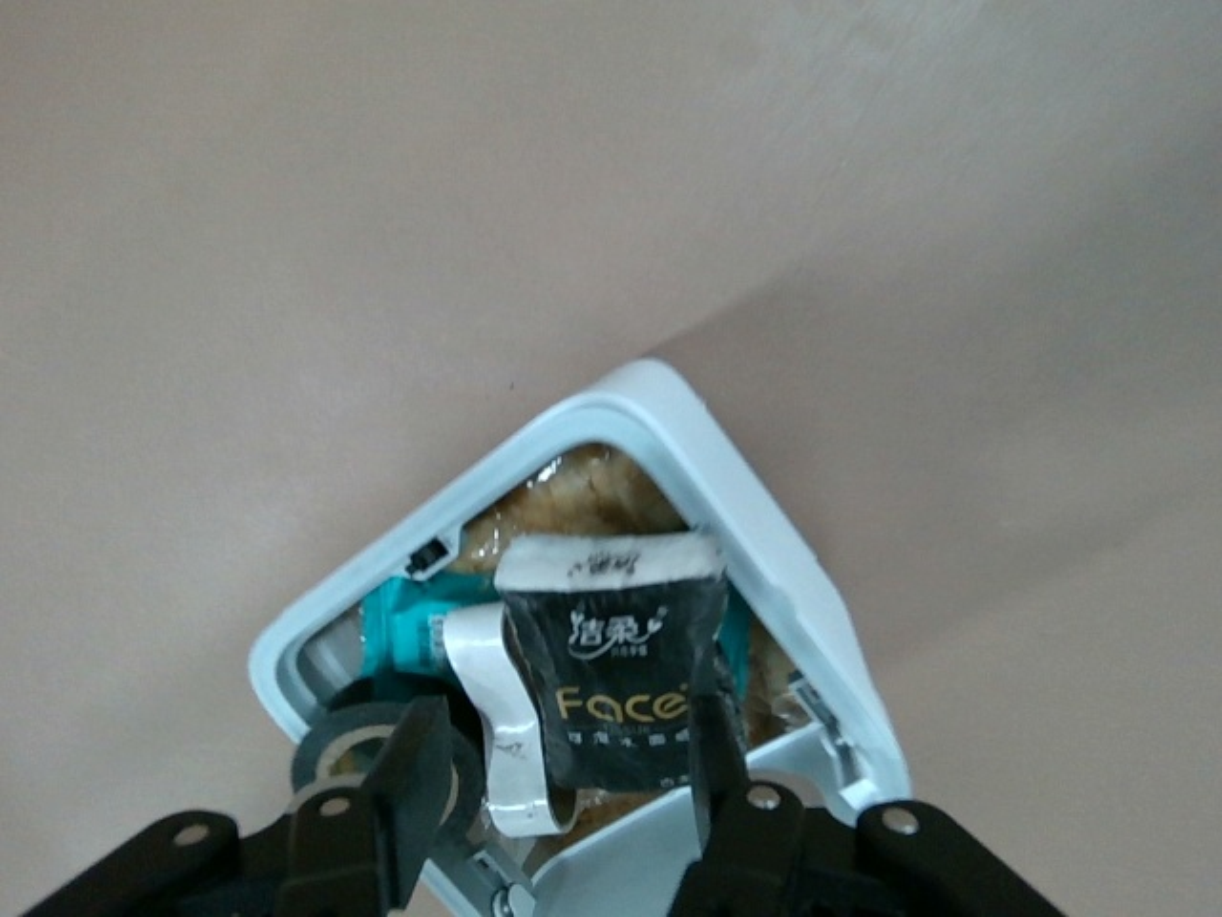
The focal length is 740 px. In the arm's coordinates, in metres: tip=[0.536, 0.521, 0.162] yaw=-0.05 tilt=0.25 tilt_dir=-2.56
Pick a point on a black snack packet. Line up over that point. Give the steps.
Black snack packet: pixel (621, 669)
Spot straight below the gripper: (576, 708)
Offset right in the image ~ 0.011 m
Offset up in the image ~ 0.012 m
Image right, in the arm's axes = (cos(yaw), sin(yaw)) = (cos(-0.05), sin(-0.05)) = (0.999, -0.050)
Image up, in the arm's axes = (-sin(yaw), cos(yaw)) = (0.050, 0.999)
Move = offset right * image right + offset up * image up = 0.011 * (0.999, -0.050) + 0.012 * (0.050, 0.999) = (0.012, 0.011) m
Goal = tip + move = (0.536, 0.521) + (0.012, 0.011) = (0.548, 0.532) m
Distance to move = sqrt(0.012**2 + 0.011**2) = 0.016 m
Lined up before moving (within 0.02 m)? 0.016 < 0.02, so yes
